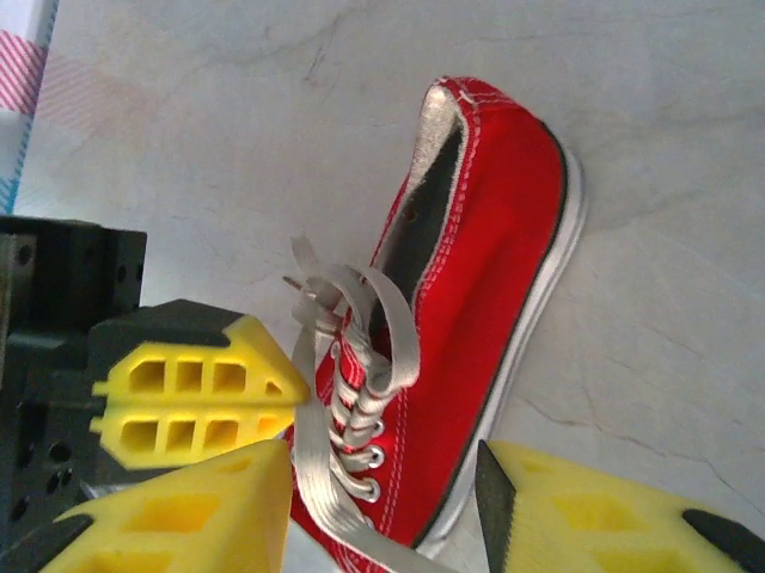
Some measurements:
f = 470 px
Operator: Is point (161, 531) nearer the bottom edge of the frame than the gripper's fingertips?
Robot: Yes.
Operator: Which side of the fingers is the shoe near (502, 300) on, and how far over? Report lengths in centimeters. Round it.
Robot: It comes to 4 centimeters right.
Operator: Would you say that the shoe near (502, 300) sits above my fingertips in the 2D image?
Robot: Yes.
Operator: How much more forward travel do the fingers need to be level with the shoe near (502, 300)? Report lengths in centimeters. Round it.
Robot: About 9 centimeters.
